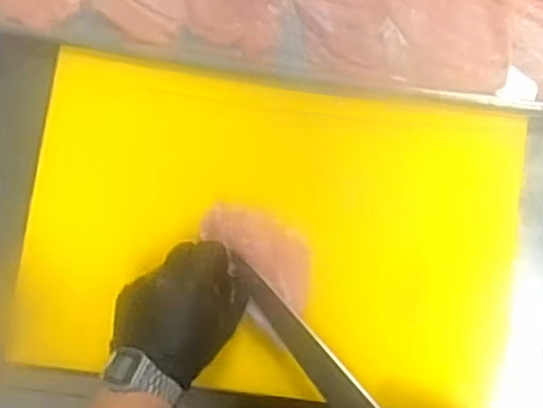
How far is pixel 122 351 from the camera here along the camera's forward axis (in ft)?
1.785

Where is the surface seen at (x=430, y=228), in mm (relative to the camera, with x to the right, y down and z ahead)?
(150, 23, 623)

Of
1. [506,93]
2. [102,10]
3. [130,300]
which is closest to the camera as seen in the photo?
[130,300]

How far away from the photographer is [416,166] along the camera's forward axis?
62.5 centimetres

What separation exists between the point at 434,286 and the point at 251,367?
7.23 inches

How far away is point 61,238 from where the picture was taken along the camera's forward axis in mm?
679

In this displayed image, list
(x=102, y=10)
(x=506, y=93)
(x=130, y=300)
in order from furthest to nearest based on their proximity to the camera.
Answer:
(x=102, y=10)
(x=506, y=93)
(x=130, y=300)

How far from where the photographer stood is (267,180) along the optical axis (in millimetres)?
649

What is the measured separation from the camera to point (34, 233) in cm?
68.2

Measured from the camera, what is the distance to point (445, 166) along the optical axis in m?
0.619

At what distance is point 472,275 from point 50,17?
1.570ft

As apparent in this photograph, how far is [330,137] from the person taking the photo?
0.638 meters

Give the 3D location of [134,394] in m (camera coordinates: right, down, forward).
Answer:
(-0.100, 0.144, 0.532)

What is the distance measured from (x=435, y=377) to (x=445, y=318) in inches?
2.16

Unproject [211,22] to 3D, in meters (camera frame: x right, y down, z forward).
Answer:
(-0.056, -0.178, 0.695)

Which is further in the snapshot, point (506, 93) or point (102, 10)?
point (102, 10)

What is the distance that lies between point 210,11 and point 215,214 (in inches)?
8.33

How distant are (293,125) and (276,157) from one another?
3.4 centimetres

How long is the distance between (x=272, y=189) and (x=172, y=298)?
5.78 inches

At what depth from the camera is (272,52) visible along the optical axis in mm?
681

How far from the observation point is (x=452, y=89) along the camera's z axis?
0.651 metres

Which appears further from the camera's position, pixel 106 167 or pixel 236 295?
pixel 106 167
